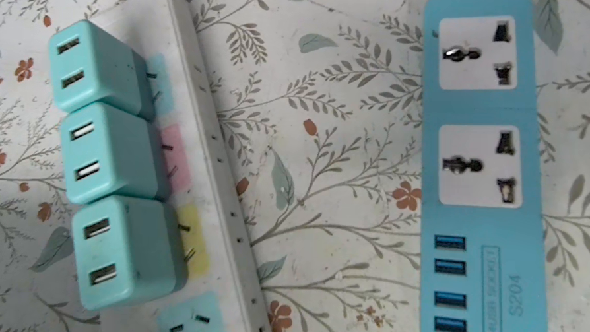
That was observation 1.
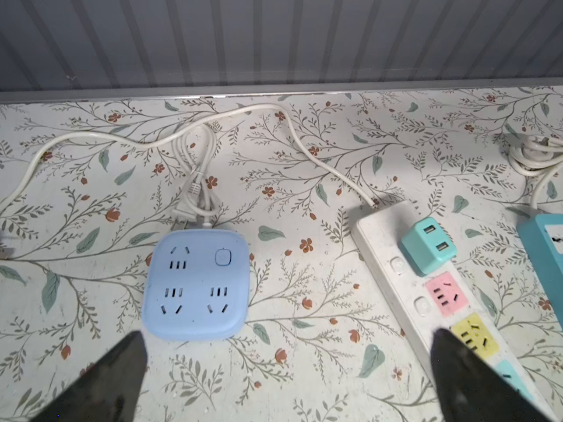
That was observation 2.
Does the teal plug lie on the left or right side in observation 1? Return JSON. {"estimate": "left"}
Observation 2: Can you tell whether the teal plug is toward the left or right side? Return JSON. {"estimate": "right"}
